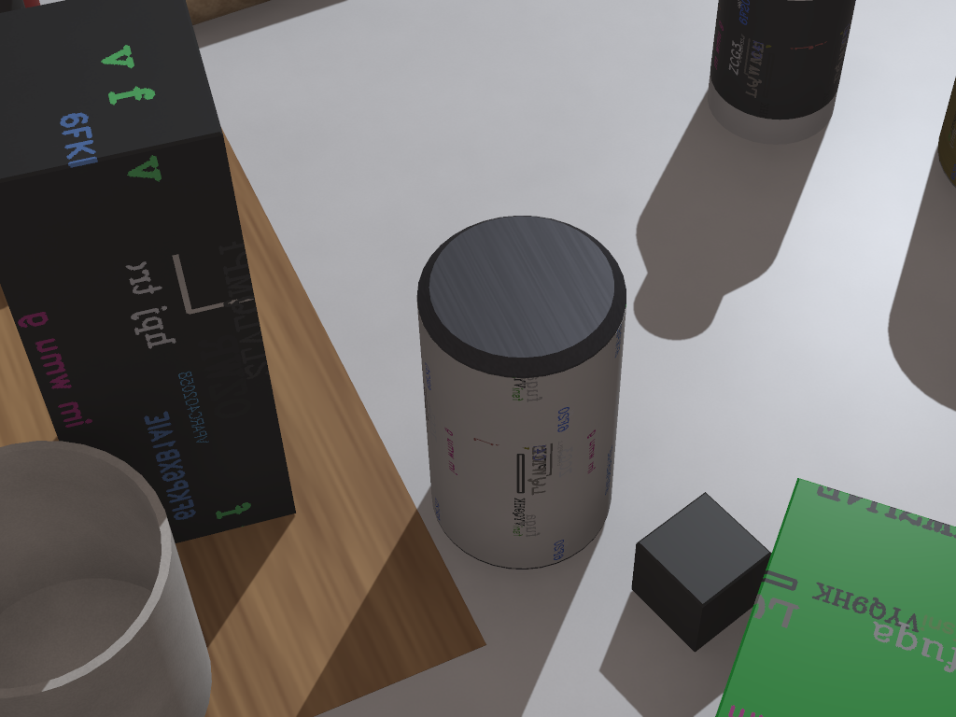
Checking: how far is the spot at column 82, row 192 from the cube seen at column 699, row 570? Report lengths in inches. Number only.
9.4
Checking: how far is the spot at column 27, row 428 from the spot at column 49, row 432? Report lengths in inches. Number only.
0.3
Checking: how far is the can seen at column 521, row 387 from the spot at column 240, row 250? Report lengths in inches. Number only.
3.7
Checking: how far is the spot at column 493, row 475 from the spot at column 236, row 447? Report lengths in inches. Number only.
3.6
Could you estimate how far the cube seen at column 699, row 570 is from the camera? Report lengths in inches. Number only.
22.4
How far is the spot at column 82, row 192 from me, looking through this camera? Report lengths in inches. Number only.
18.6
